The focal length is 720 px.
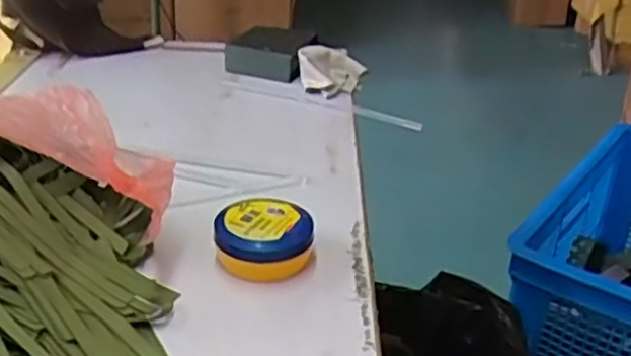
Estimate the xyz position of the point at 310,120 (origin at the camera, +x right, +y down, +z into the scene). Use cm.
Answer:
(-0.5, -6.2, 78.1)

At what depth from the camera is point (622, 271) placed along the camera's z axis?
4.098 feet

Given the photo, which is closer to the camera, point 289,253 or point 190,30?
point 289,253

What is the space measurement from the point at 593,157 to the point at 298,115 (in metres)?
0.782

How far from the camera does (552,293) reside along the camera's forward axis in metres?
1.002

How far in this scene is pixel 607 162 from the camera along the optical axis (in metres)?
1.364

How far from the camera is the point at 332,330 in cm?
48.4

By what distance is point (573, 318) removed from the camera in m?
1.018

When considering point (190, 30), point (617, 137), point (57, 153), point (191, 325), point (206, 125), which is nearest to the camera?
point (57, 153)

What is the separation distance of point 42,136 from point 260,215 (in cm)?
18.0

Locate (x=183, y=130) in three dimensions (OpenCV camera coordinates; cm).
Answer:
(-13.8, -5.0, 76.4)

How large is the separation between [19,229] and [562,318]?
78.5 cm

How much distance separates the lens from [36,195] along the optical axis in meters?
0.560

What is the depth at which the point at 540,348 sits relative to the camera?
1.053 metres

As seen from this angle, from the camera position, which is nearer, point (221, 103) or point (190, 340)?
point (190, 340)

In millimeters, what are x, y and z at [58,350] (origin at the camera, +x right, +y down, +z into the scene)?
(-155, 104, 439)

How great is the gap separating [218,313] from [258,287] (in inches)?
1.87

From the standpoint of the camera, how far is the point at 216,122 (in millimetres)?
779

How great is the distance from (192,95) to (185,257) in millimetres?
323

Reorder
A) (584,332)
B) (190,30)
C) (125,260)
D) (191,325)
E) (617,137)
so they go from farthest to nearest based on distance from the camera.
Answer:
(190,30), (617,137), (584,332), (125,260), (191,325)

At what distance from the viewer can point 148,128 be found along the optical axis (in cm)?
75.0

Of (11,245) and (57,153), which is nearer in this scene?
(57,153)

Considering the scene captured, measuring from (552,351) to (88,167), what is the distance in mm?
821
